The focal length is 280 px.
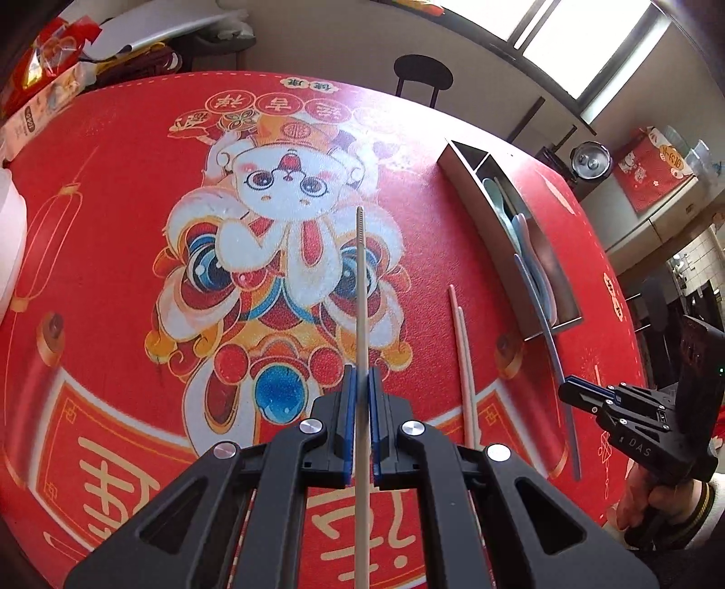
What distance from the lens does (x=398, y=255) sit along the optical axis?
0.819ft

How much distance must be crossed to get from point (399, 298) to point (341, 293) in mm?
49

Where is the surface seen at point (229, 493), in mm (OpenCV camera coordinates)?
(-34, 49, 53)

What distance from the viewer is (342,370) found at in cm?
18.9

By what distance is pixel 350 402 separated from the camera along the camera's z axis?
0.095 metres

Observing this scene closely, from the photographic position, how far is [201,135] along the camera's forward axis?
0.799ft

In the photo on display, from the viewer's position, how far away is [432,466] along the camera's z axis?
2.44 inches

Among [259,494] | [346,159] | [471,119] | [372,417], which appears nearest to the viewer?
[259,494]

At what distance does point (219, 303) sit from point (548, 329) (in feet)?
0.897

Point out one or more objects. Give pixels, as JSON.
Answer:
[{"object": "beige chopstick", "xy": [360, 290]}]

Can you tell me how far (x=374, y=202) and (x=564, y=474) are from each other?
0.370 meters

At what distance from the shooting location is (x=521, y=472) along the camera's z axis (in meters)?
0.055

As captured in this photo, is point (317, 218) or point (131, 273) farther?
point (317, 218)

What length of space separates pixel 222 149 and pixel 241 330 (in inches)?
8.13

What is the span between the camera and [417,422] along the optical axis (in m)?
0.082

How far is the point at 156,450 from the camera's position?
124mm

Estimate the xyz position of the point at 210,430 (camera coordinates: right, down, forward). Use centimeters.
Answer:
(-9.4, 8.1, 14.4)

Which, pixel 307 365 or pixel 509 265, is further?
pixel 509 265
